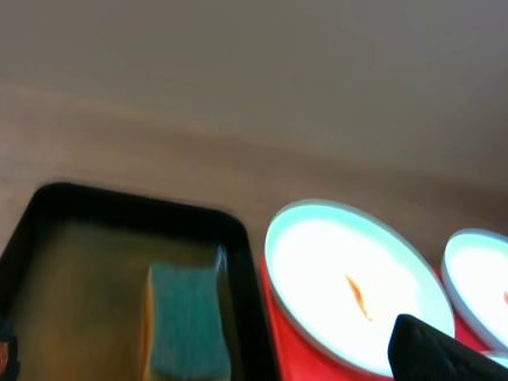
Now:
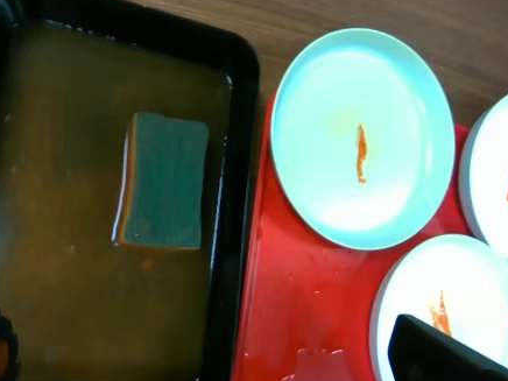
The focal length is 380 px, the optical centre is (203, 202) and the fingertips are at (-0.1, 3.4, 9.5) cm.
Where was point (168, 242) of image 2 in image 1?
[196, 372]
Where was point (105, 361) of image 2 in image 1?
out of view
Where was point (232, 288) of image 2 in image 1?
out of view
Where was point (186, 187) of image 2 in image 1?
[205, 318]
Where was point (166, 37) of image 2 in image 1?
[166, 222]
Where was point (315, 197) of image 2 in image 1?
[333, 331]
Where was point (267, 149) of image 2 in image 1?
[272, 297]
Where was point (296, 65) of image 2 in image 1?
[275, 228]
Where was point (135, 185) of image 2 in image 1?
[156, 321]
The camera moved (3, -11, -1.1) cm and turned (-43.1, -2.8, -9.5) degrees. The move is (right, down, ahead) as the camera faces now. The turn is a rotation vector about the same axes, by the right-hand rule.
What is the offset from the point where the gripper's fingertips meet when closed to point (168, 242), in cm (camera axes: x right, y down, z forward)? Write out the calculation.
In image 1: (196, 372)
Lens distortion: small
With the camera's turn undone = (196, 372) rotated by (43.1, 2.8, 9.5) degrees = (213, 71)
Parallax in y = 71 - 242 = -171 px
Pixels from centre = 71 - 202 = -131 px
Depth = (focal length × move down - pixels from centre × move ahead) / parallax = (380 × (-11) - (-131) × (-1.1)) / (-171) = (-4180 - 144.1) / (-171) = -4324.1 / (-171) = 25.3 cm
Right of the camera = (x - centre x) × depth / focal length = (168 - 203) × 25.3 / 380 = -2.3 cm
Down from the camera = (y - centre y) × depth / focal length = (242 - 202) × 25.3 / 380 = 2.7 cm
Offset = (right, down, depth) - fingertips = (-2.3, 2.7, 25.3) - (-0.1, 3.4, 9.5) = (-2.2, -0.7, 15.8) cm
Would closing now pinch that exact spot? no
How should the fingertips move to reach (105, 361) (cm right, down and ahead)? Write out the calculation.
In image 1: out of view, so can't triangulate
Estimated depth ≈ 25.5 cm
Right of the camera = (x - centre x) × depth / focal length = (105 - 203) × 25.5 / 380 = -6.6 cm
Down from the camera = (y - centre y) × depth / focal length = (361 - 202) × 25.5 / 380 = 10.7 cm
Offset = (right, down, depth) - fingertips = (-6.6, 10.7, 25.5) - (-0.1, 3.4, 9.5) = (-6.5, 7.3, 16.0) cm
Would closing now pinch that exact spot? no
